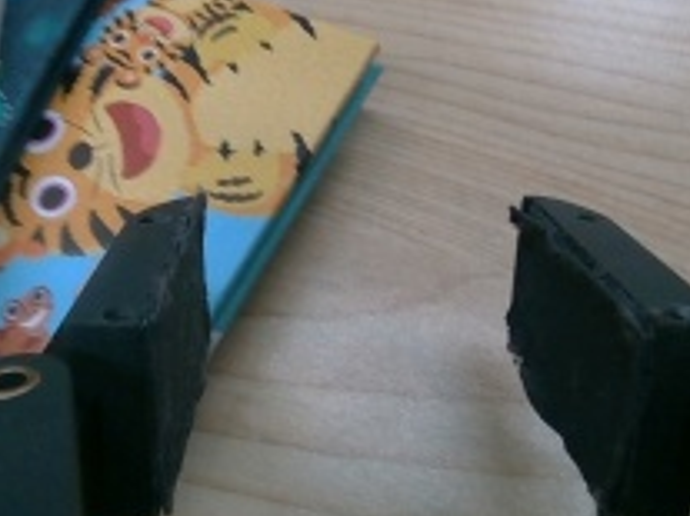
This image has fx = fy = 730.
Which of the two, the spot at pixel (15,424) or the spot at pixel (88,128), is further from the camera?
spot at pixel (88,128)
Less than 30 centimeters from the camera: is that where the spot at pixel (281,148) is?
yes
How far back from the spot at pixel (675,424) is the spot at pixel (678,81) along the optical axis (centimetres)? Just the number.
8.0
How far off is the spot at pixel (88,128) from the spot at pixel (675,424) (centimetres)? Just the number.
10.6
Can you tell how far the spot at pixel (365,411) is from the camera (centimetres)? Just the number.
12.7
